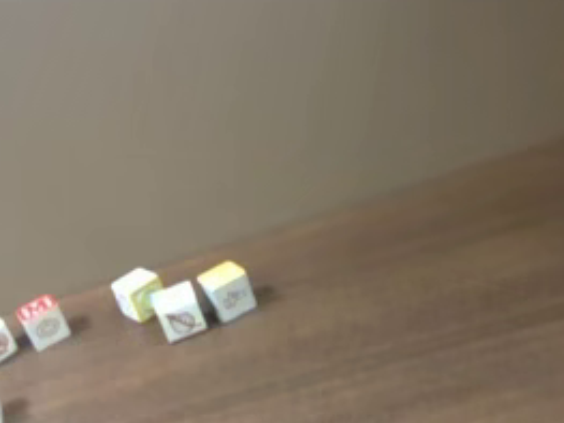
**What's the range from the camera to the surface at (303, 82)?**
60 centimeters

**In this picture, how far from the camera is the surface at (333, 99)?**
61 centimeters

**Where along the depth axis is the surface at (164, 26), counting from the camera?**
57 centimeters

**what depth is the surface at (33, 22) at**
55 centimeters

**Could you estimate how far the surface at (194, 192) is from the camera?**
62 centimeters

